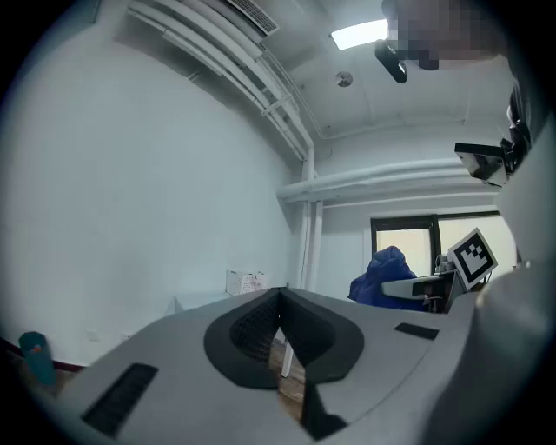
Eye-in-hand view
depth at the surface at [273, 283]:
1653mm.
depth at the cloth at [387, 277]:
174mm.
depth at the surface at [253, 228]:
1447mm.
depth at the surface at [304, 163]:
1973mm.
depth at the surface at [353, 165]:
1648mm.
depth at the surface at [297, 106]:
1375mm.
